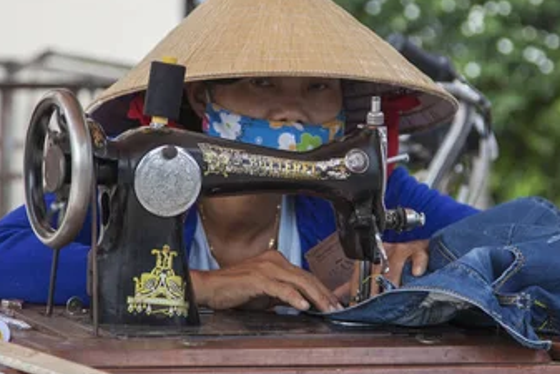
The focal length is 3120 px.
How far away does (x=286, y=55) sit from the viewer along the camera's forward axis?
5.04m

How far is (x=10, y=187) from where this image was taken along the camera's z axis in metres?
11.8

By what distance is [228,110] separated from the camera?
5.26 m

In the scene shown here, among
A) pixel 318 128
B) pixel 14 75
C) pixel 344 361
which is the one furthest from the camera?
pixel 14 75

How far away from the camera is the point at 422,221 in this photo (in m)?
5.14

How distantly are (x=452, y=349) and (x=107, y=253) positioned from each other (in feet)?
1.79

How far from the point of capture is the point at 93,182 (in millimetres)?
4404

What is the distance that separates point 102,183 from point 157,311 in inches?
8.1

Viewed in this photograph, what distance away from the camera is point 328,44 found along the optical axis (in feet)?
16.9

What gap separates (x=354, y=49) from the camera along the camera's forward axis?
17.0 ft

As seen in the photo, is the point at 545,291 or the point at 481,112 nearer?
the point at 545,291

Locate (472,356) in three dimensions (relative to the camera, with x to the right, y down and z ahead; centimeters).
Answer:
(27, 24, 444)

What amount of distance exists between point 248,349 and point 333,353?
14 cm

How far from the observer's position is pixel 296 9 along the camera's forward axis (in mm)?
5284

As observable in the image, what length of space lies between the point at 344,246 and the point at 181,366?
3.54 ft

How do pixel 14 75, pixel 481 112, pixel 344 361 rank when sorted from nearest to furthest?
pixel 344 361 → pixel 481 112 → pixel 14 75

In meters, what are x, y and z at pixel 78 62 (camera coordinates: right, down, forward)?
(-0.70, -0.43, 10.88)

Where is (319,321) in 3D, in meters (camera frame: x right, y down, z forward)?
(0.06, 0.21, 4.91)

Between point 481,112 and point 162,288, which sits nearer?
point 162,288

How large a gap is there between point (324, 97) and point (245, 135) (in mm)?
241

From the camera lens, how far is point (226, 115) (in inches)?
207

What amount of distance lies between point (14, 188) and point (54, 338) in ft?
25.6

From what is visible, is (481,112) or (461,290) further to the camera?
(481,112)
